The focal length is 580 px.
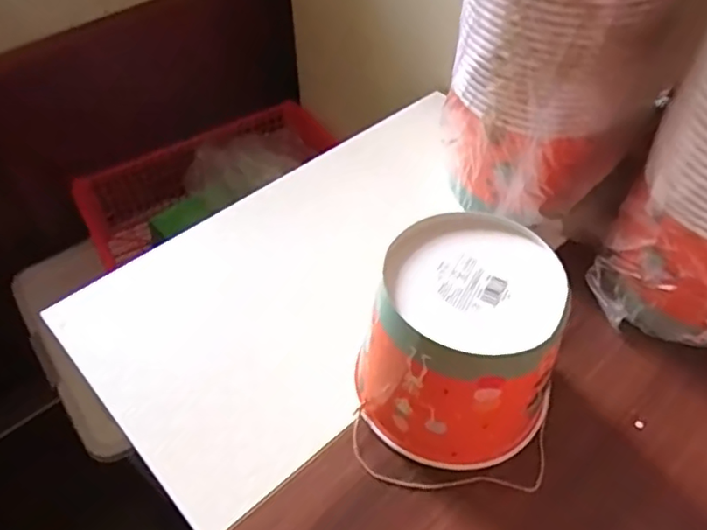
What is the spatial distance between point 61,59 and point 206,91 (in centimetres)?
31.5

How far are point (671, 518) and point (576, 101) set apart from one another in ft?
1.07

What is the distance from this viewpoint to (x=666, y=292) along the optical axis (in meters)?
0.51

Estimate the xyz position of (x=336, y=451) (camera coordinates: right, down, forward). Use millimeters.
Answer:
(-14, 148, 462)

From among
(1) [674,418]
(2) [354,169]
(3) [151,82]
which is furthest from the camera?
(3) [151,82]

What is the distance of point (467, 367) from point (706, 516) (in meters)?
0.22

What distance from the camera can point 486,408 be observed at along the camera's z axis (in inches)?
16.16

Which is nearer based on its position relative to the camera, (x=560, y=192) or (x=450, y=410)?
(x=450, y=410)

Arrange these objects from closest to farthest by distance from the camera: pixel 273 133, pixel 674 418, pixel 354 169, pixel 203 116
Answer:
pixel 674 418 → pixel 354 169 → pixel 203 116 → pixel 273 133

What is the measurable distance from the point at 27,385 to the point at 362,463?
917 millimetres

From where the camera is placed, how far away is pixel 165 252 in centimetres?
61.0

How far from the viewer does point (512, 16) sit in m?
0.48

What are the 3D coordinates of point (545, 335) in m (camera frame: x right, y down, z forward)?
(0.125, 0.046, 0.384)

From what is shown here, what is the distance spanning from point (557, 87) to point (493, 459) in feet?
0.98

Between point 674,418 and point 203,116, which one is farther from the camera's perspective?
point 203,116

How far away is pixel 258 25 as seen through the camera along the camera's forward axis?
1065mm

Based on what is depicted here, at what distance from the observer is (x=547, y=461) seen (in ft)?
1.52

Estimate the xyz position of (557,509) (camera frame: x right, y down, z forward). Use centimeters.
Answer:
(15.2, 18.2, 44.1)

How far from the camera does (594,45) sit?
1.480ft

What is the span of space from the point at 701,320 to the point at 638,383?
76mm

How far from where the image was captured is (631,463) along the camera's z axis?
18.31 inches

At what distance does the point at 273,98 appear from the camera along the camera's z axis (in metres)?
1.17

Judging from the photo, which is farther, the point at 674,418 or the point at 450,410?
the point at 674,418
